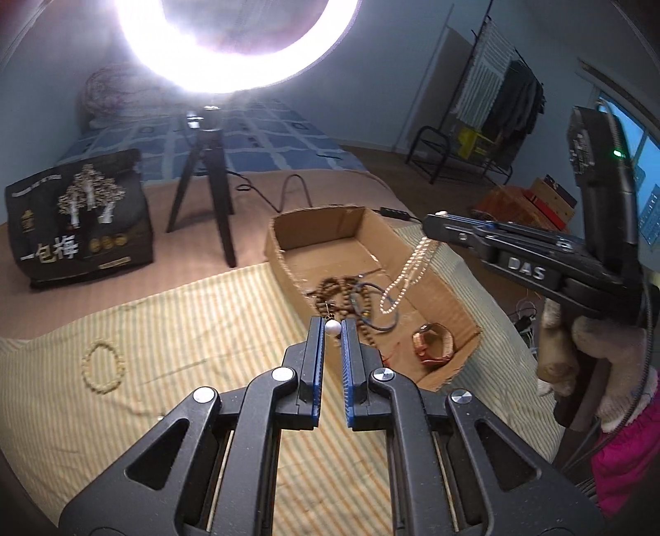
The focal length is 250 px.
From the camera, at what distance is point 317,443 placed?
0.624 ft

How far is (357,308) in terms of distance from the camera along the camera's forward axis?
29.7 centimetres

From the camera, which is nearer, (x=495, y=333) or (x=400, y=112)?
(x=495, y=333)

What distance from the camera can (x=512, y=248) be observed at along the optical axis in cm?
8.9

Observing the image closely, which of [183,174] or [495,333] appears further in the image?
[495,333]

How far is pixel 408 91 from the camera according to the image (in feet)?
5.340

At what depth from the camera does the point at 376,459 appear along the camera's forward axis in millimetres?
188

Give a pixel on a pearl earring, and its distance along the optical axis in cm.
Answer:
(332, 327), 13.2 cm

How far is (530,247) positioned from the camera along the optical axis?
8.7cm

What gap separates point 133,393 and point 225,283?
17.3cm

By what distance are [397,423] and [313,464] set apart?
0.601 ft

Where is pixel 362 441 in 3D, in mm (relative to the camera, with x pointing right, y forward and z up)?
(31, 200, -176)

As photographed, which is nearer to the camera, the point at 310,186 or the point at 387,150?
the point at 310,186

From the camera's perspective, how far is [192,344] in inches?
8.81

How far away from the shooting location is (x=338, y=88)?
1.433 metres

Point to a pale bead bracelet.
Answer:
(102, 367)

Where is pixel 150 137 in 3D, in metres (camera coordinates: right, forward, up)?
(-0.548, 0.563, 0.376)

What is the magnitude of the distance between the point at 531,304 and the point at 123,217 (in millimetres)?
1555

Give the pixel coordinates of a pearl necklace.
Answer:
(406, 274)

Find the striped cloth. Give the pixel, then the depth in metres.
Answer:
[206, 313], 0.254 metres

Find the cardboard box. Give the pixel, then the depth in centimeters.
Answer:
(322, 225), 36.1 centimeters

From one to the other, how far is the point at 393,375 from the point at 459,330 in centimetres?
25.8
